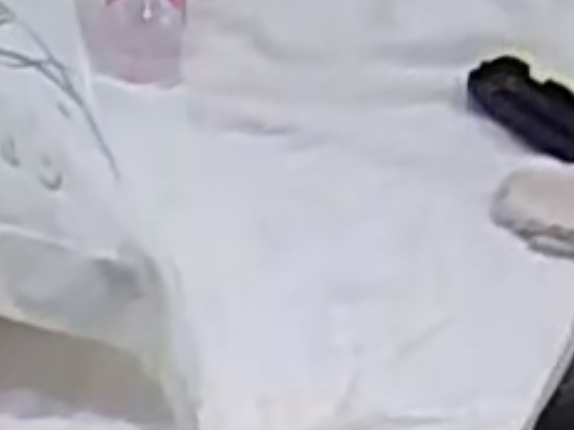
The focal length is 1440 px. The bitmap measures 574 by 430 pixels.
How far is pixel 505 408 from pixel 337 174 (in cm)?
23.6

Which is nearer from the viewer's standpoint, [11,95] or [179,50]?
[11,95]

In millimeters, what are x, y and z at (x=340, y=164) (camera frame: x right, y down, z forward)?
(37, -36, 1028)

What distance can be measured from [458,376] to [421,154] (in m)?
0.225

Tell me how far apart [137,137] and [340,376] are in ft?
0.812

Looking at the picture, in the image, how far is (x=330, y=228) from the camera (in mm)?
966

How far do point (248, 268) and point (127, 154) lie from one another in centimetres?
13.2

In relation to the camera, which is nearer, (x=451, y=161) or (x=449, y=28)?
(x=451, y=161)

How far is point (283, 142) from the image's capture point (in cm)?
103.7

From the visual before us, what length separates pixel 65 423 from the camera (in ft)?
2.557

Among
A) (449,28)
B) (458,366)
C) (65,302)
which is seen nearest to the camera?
(65,302)

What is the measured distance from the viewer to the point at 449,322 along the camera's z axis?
920mm

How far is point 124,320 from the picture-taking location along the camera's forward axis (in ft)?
2.539

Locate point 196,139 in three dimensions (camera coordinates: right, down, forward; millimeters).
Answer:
(-64, -53, 1022)

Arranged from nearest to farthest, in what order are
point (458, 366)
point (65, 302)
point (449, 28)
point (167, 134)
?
1. point (65, 302)
2. point (458, 366)
3. point (167, 134)
4. point (449, 28)

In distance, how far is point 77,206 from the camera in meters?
0.782

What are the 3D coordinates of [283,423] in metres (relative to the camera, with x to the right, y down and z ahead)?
(-0.002, 0.116, 0.809)

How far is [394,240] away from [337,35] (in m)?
0.260

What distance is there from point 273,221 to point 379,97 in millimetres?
192

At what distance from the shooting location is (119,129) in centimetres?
99.9

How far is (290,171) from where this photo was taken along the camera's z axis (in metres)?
1.008

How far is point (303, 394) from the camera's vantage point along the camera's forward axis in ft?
2.706
